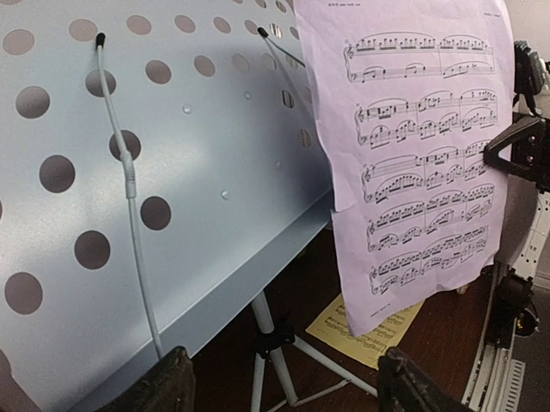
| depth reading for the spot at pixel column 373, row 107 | 7.5 inches |
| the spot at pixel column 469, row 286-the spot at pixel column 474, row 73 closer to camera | The spot at pixel column 474, row 73 |
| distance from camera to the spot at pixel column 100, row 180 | 5.2 inches |
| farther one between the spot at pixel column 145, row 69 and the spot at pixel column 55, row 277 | The spot at pixel column 145, row 69 |
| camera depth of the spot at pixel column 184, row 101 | 7.1 inches |
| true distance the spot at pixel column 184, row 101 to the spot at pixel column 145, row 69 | 1.4 inches |
